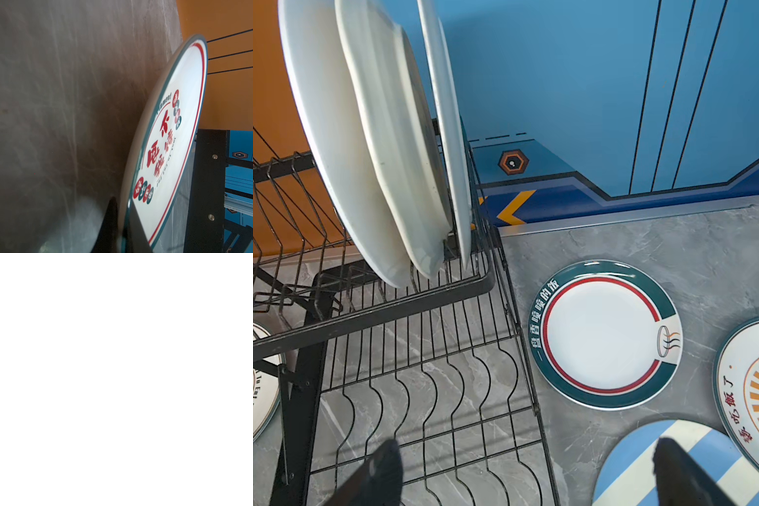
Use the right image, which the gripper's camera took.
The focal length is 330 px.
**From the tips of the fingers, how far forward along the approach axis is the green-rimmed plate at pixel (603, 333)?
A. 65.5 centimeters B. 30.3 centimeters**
B

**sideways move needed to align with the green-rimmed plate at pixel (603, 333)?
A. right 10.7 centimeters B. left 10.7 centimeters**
A

